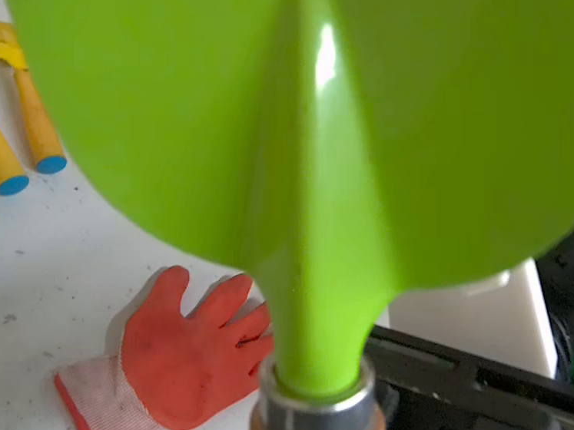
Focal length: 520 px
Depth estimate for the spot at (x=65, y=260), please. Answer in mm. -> 433 mm.
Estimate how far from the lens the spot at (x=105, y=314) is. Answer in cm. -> 42.3 cm.
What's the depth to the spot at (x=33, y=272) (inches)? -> 16.1 in.
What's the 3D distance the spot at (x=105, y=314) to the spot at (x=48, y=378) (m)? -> 0.068 m.
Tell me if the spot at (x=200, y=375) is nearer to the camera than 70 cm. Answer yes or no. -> Yes.
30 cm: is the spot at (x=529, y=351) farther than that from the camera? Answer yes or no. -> No.
